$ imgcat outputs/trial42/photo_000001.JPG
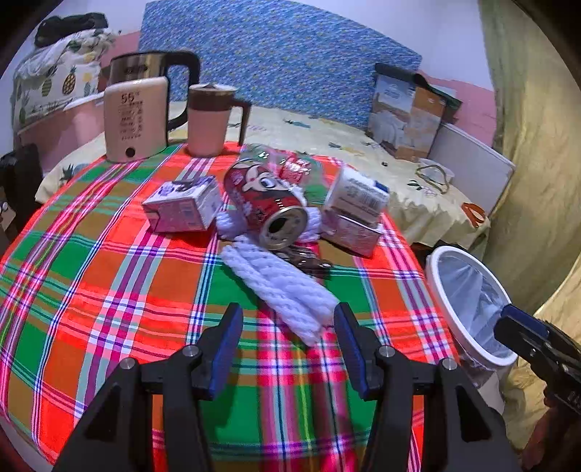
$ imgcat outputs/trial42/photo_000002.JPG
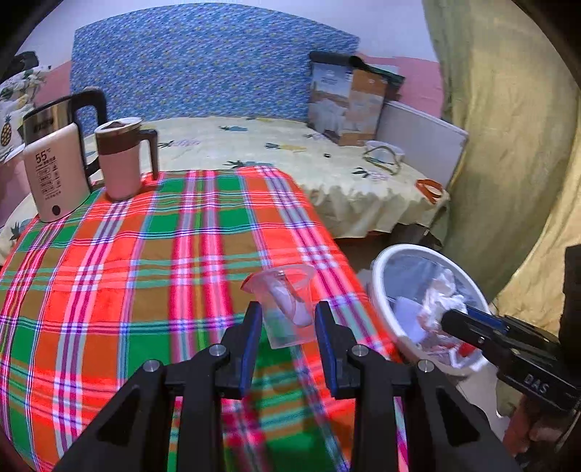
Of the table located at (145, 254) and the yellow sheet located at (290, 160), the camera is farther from the yellow sheet.
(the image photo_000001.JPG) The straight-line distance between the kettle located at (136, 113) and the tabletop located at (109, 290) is 0.322 metres.
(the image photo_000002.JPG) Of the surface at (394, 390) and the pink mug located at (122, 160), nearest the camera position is the surface at (394, 390).
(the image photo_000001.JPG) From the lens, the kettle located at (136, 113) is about 0.272 metres away.
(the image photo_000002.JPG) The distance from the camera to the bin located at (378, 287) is 0.262 metres.
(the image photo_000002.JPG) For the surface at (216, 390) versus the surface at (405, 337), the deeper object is the surface at (405, 337).
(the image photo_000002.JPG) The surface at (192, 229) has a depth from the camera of 0.288 metres.
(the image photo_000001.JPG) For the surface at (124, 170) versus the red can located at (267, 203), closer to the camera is the red can located at (267, 203).
